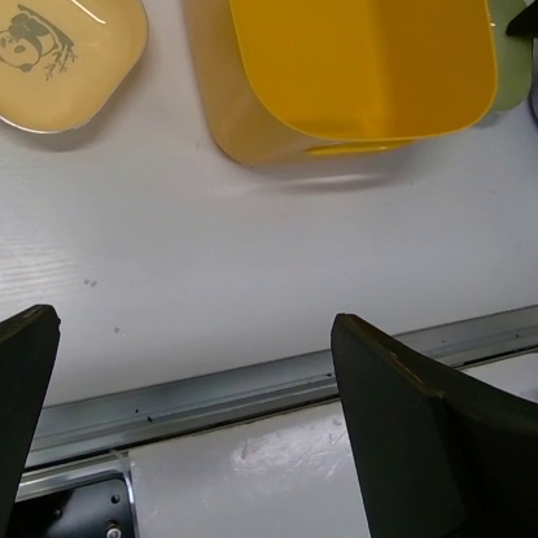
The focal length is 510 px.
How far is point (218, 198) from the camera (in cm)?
41.8
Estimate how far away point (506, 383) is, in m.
0.48
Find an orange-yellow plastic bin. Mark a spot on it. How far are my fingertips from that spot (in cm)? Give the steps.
Where the fingertips would meet: at (191, 319), depth ~ 14.9 cm
Orange-yellow plastic bin: at (332, 51), depth ~ 46.6 cm
Forward = object depth - fingertip depth = 46.6 - 14.9 = 31.7 cm
Right of the fingertips ~ 11.6 cm
Down from the fingertips ~ -21.1 cm
Distance = sqrt(forward**2 + right**2 + down**2) = sqrt(31.7**2 + 11.6**2 + (-21.1)**2) = 39.8 cm
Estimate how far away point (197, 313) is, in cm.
40.3
